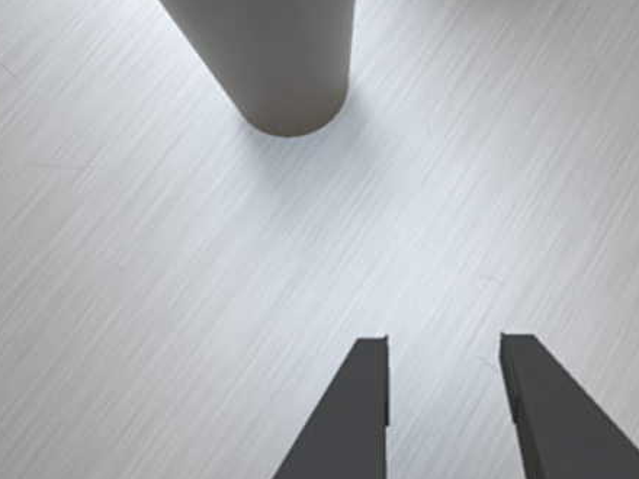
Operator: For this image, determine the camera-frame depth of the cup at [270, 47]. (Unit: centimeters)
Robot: 18.9cm
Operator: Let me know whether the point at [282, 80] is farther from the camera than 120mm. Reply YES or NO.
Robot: YES
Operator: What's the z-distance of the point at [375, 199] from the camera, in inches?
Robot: 9.9in
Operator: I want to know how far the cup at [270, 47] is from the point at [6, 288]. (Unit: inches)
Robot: 6.0in
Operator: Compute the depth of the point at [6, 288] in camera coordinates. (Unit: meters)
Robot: 0.256m
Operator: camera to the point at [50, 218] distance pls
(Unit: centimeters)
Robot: 26.3cm
